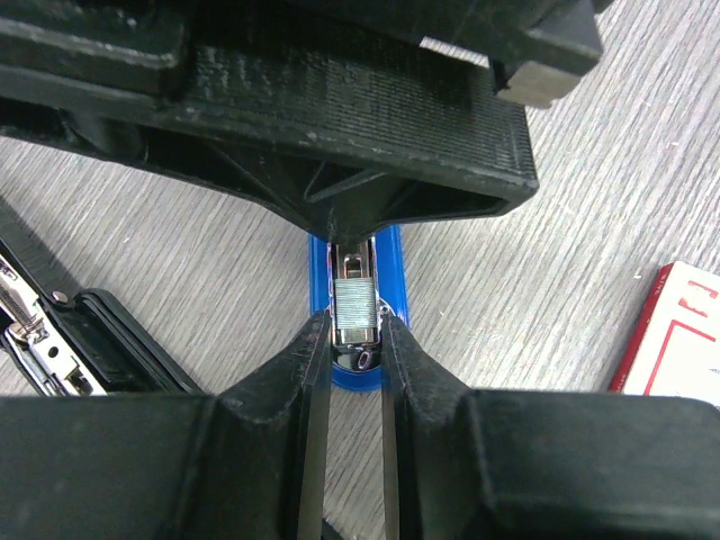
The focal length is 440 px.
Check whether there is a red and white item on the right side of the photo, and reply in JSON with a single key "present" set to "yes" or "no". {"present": "yes"}
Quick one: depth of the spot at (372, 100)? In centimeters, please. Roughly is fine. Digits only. 6
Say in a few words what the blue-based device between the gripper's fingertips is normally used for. stapling papers together
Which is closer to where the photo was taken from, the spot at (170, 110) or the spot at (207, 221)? spot at (170, 110)
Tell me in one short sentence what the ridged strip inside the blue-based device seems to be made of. It seems to be made of metal.
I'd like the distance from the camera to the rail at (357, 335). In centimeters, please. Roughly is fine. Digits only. 14
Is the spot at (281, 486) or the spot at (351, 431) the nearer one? spot at (281, 486)
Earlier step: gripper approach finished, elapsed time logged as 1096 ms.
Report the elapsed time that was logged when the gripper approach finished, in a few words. 1096 ms
